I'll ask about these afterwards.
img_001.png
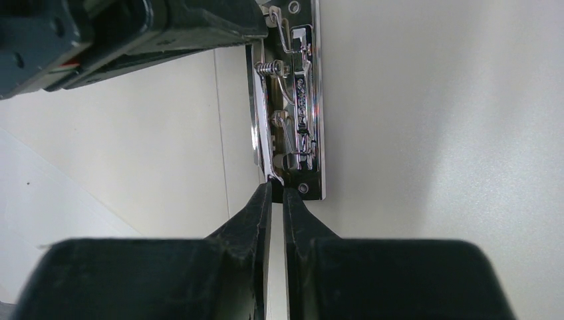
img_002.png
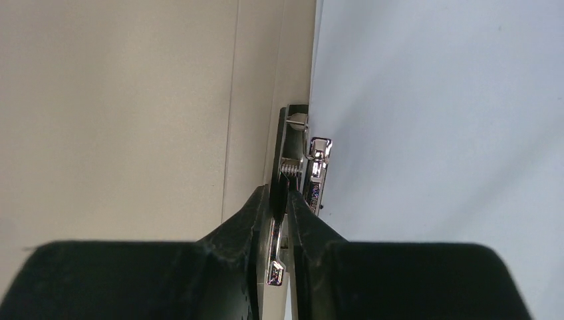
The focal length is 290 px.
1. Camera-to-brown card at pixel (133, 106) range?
146 mm
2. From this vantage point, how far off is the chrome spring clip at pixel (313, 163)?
142 mm
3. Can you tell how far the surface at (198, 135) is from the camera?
150 mm
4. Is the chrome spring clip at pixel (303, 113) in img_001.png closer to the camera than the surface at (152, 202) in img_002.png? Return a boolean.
True
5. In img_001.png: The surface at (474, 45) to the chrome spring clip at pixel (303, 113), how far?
77 mm
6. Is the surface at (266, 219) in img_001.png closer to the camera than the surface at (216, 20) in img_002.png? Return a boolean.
True
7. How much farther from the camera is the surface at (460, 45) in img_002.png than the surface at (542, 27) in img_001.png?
23 mm
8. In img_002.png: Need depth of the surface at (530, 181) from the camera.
152 mm
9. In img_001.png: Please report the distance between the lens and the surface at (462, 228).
130 mm
